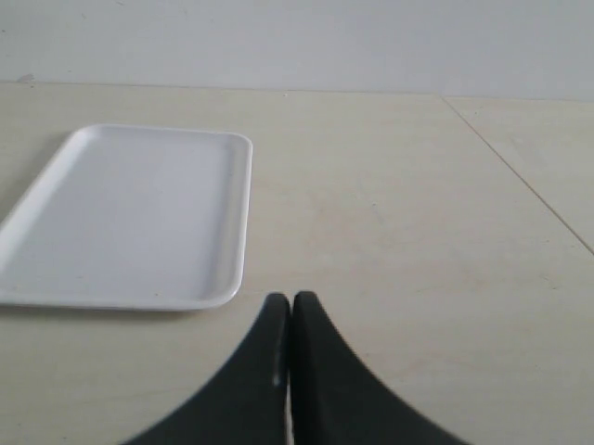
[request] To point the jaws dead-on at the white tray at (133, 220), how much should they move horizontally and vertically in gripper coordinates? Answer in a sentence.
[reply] The gripper should go 0.141 m left and 0.086 m down.
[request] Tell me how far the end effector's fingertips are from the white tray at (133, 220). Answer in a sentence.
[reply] The gap is 0.324 m.
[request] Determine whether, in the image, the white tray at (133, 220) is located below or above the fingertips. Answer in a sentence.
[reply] The white tray at (133, 220) appears above the fingertips in the image.
